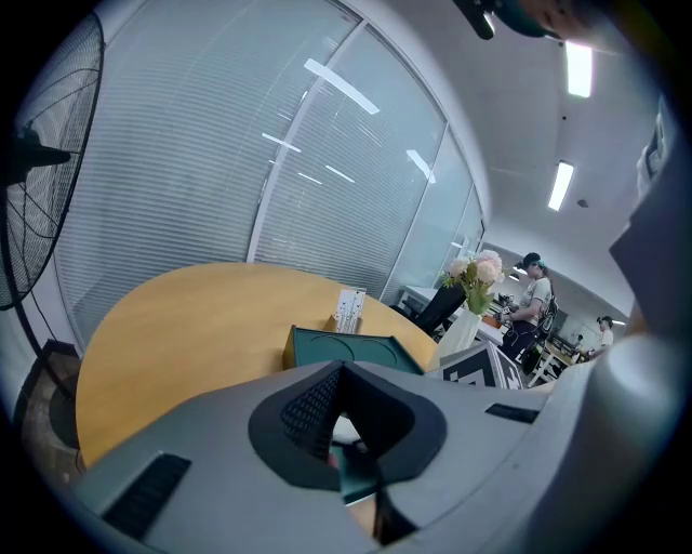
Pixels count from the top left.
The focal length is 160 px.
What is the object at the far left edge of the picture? A black fan
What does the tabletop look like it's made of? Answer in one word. Wood
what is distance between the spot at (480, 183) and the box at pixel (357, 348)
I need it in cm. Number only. 323.7
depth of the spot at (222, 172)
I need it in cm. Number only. 49.9
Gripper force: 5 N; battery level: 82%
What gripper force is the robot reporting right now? 5 N
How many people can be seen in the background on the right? Two people can be seen there.
